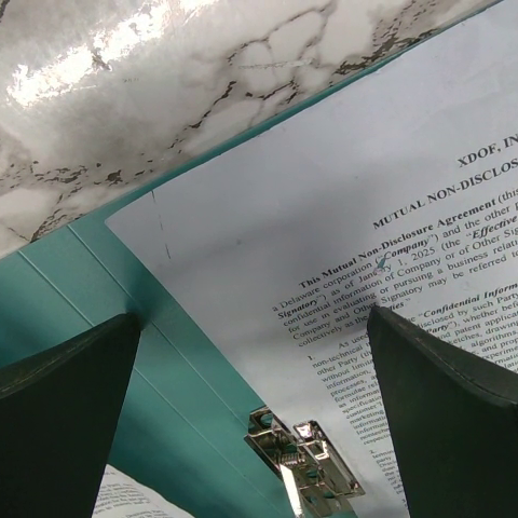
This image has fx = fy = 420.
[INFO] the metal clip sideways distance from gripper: Right by 2.2cm.
